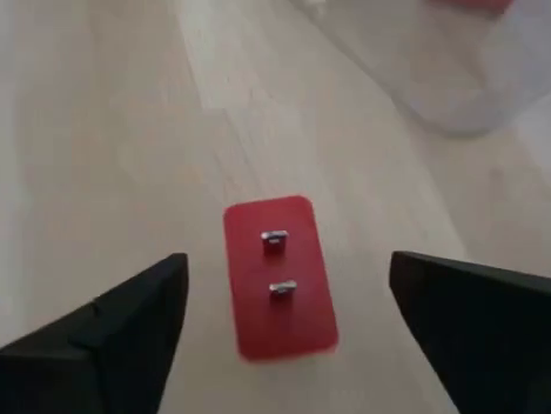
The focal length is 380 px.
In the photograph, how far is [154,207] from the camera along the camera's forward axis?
172 millimetres

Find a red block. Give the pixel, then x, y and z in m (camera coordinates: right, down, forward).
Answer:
(279, 278), at (0.001, 0.020, 0.106)

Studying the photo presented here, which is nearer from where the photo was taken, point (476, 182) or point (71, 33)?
point (476, 182)

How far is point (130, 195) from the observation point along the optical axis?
0.572ft

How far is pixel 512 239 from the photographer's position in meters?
0.17

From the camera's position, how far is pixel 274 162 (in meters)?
0.18

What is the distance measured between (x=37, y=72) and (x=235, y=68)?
108 millimetres

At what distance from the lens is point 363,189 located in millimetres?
176

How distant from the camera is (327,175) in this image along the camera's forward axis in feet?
0.59

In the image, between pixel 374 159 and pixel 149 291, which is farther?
pixel 374 159

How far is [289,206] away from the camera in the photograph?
0.371 feet

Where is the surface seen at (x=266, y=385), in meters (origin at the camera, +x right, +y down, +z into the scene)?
(-0.004, 0.068, 0.146)

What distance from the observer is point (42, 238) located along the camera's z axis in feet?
0.55

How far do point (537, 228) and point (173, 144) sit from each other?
0.556 ft

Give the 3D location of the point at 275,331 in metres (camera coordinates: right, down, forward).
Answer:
(0.000, 0.033, 0.102)

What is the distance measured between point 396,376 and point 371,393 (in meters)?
0.01

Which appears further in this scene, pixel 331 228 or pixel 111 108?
pixel 111 108

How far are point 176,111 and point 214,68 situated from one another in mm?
32
